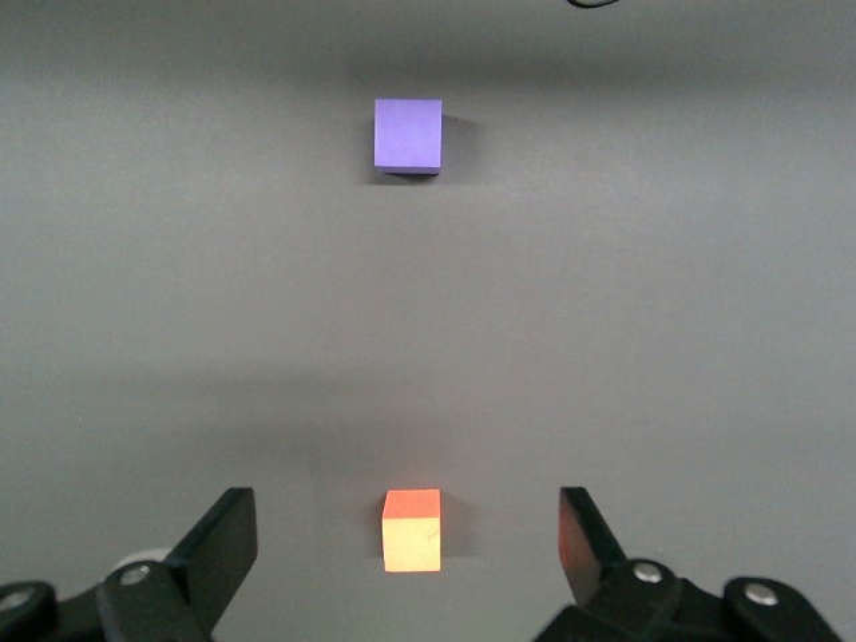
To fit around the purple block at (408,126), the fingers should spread 6 centimetres.
